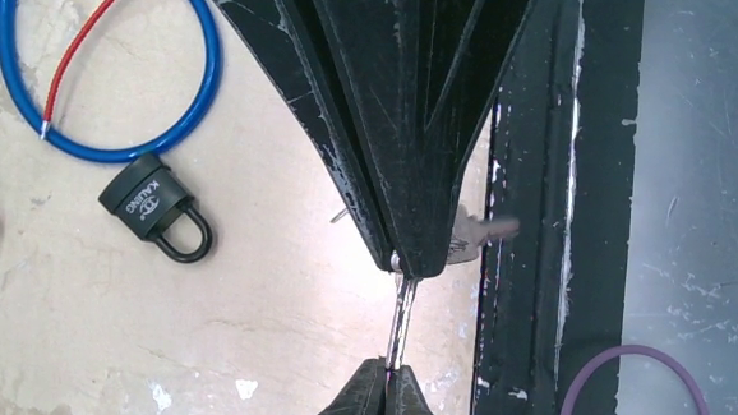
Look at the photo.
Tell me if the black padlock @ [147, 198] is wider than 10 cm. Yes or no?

No.

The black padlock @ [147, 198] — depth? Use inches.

The depth is 16.6 in.

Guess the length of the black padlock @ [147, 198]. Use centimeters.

8.8 cm.

